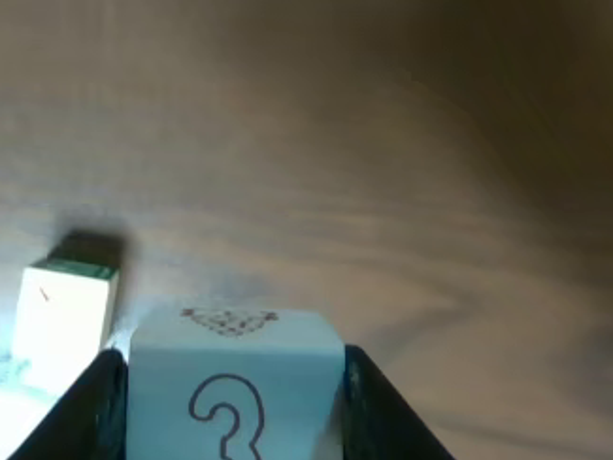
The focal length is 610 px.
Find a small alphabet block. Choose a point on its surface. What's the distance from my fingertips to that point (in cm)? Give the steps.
Where the fingertips would meet: at (221, 403), depth ~ 9.5 cm
Small alphabet block: at (234, 379), depth ~ 8.1 cm
Ahead = object depth - fingertip depth = 8.1 - 9.5 = -1.4 cm
Right of the fingertips ~ 0.2 cm
Down from the fingertips ~ -0.8 cm
Straight-line distance = sqrt(ahead**2 + right**2 + down**2) = sqrt((-1.4)**2 + 0.2**2 + (-0.8)**2) = 1.6 cm
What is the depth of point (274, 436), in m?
0.081
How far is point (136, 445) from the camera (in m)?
0.080
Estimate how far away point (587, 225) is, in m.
0.251
